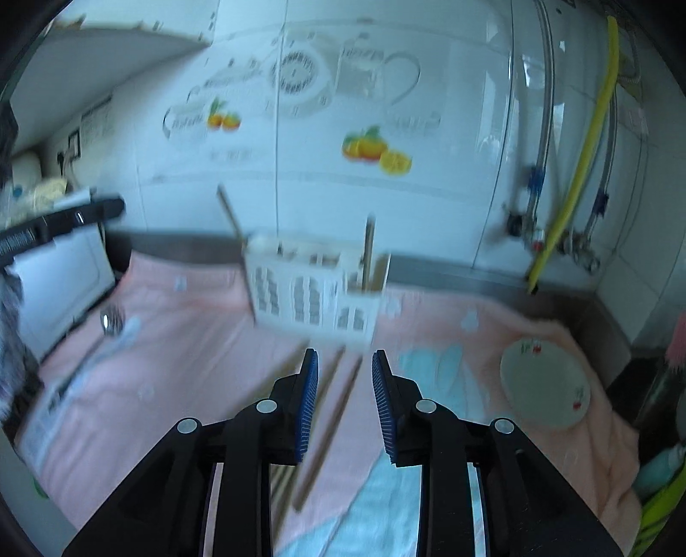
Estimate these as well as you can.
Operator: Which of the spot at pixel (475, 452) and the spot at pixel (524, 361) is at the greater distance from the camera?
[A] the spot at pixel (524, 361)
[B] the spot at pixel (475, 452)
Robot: [A]
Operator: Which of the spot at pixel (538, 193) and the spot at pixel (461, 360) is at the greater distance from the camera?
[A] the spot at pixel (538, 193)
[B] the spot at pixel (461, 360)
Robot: [B]
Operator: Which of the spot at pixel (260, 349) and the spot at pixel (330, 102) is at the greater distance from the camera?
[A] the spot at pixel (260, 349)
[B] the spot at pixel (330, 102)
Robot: [A]
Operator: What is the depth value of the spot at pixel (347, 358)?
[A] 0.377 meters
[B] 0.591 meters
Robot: [A]
